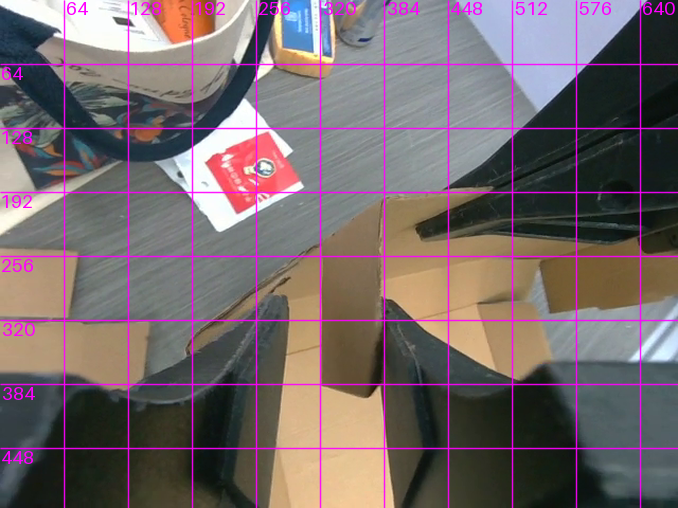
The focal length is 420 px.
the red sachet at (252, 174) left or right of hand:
left
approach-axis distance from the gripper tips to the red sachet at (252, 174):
10.3 inches
